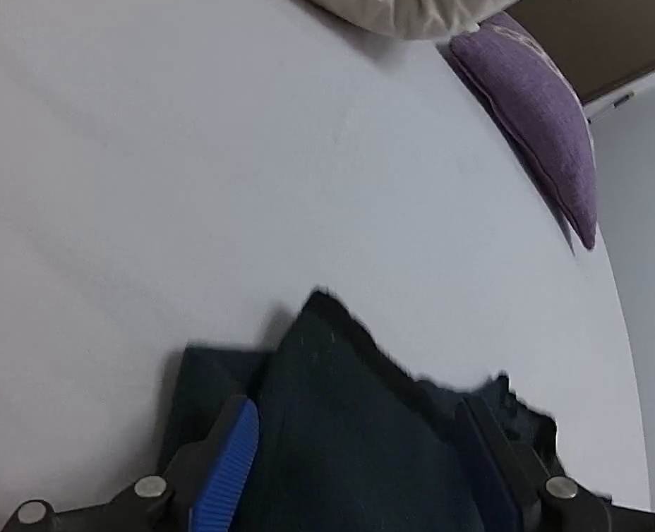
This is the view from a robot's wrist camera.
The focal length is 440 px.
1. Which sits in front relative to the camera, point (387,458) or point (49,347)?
Point (49,347).
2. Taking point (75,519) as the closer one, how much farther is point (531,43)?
0.577 m.
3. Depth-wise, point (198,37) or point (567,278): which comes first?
Point (198,37).
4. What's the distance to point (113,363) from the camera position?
0.132 m.
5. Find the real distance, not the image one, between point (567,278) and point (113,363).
0.596 m.
